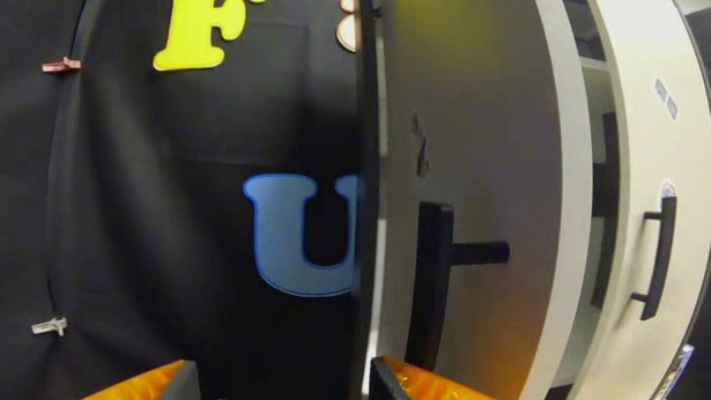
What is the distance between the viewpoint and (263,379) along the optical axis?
0.861 metres

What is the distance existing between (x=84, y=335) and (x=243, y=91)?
843 mm

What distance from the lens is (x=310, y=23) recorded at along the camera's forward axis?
0.858 m

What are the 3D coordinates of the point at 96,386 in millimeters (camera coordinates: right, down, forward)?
(-674, 602, 706)

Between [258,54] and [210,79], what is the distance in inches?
5.47

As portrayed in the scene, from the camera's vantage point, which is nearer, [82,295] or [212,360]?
[82,295]

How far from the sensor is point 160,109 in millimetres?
794

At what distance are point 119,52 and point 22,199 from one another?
1.656ft

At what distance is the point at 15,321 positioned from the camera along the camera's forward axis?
50.3 centimetres

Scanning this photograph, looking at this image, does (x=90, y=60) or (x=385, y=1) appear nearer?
(x=385, y=1)

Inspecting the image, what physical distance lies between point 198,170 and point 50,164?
389 millimetres

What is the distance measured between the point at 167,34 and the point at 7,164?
0.559m

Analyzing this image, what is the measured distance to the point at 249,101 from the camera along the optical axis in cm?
83.7

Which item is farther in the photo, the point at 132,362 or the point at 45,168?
the point at 132,362

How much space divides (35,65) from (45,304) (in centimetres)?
66.9

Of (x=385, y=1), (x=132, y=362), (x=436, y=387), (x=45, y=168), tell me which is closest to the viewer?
(x=436, y=387)

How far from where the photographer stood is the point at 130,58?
0.766 meters

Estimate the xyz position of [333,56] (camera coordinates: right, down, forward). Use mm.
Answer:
(-43, -410, 865)

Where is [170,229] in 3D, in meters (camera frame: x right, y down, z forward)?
(-0.442, 0.084, 0.808)

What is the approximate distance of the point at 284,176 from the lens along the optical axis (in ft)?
2.811

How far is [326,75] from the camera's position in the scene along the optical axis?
2.832 ft

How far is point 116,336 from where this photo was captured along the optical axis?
2.477 feet

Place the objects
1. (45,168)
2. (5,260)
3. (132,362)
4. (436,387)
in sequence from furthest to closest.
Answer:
(132,362), (45,168), (5,260), (436,387)
